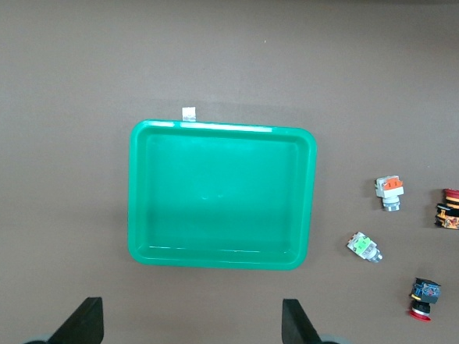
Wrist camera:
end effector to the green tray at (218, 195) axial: 16.4 in.
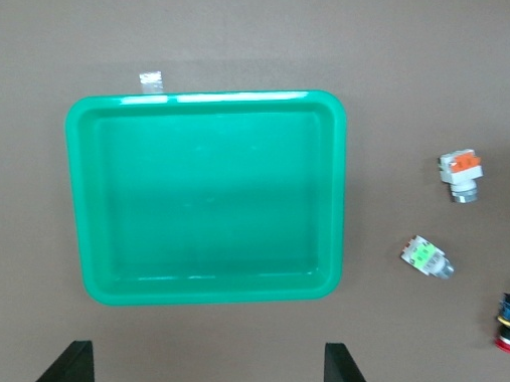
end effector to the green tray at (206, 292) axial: 13.4 in.
